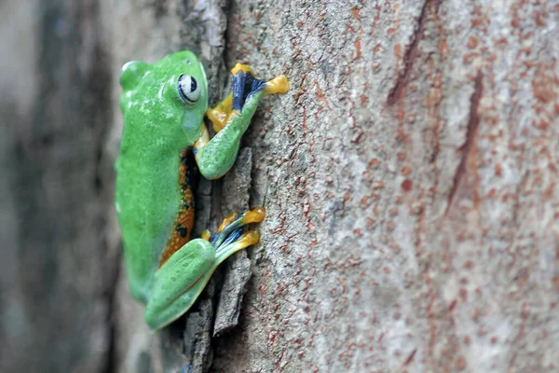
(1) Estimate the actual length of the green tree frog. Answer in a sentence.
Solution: My estimate is 6.7 cm.
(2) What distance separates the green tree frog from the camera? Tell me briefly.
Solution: About 19.4 cm from the camera.
